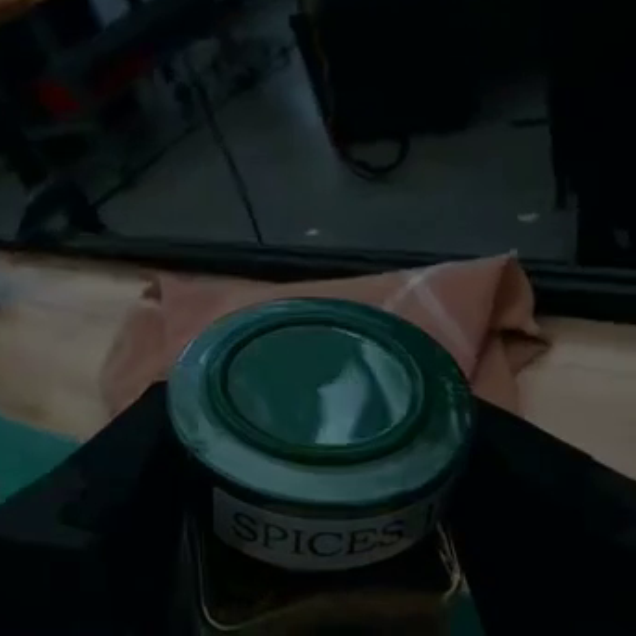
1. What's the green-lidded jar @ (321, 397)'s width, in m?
about 0.039 metres
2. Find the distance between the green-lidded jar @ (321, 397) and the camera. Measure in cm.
about 8.5 centimetres
